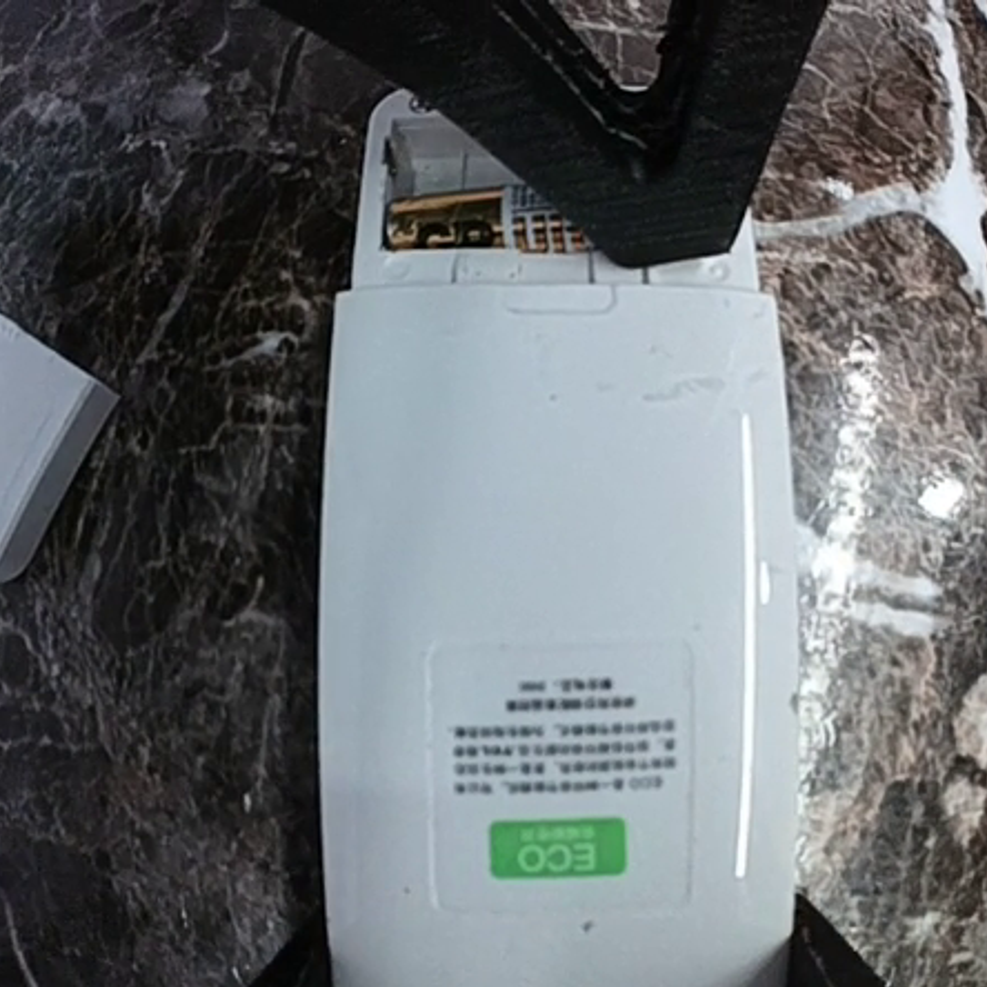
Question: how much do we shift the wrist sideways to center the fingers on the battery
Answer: left by 0.7 cm

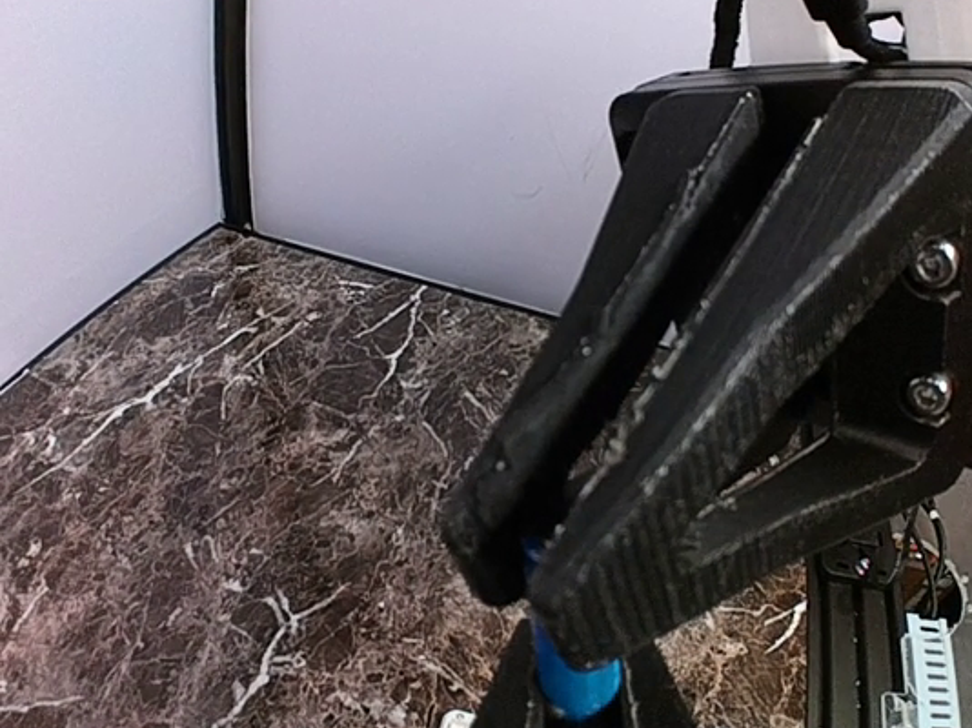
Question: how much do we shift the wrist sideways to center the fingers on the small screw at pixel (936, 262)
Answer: right by 4.6 cm

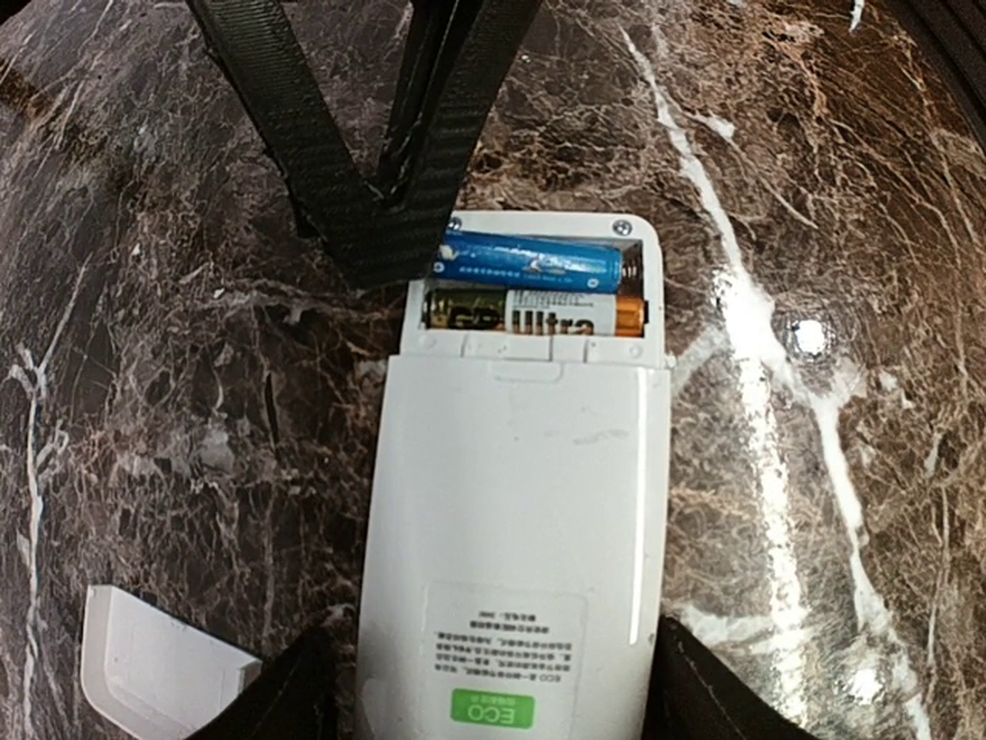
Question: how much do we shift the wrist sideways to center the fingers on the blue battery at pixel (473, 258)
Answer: left by 0.4 cm

